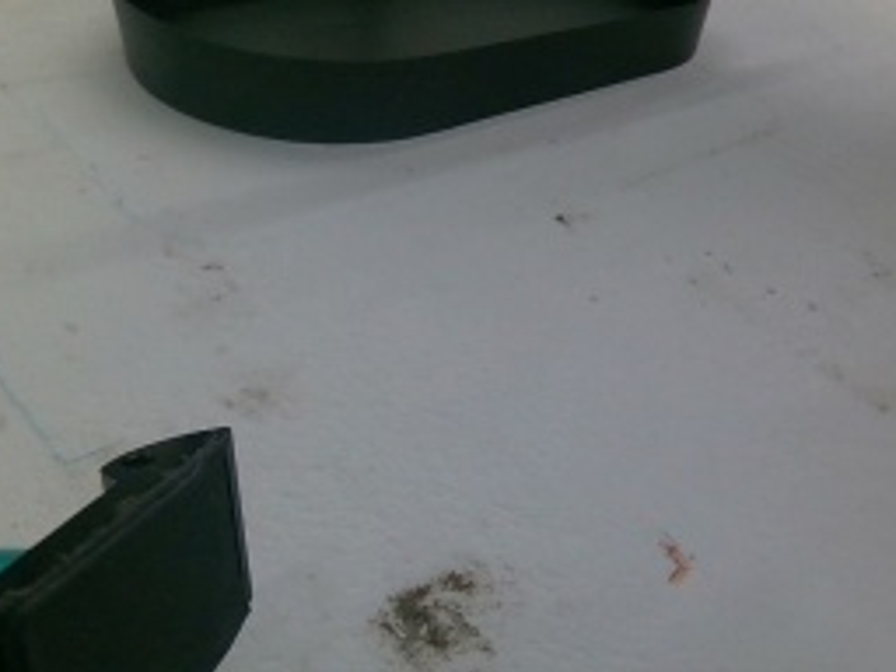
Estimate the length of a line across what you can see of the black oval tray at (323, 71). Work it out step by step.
Physical size ≈ 22.6 cm
Edge pixels: (134, 71), (656, 71)
Size in pixels = 656 - 134 = 522 px
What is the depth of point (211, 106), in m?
0.268
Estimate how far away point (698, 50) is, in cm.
40.7
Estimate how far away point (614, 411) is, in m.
0.204
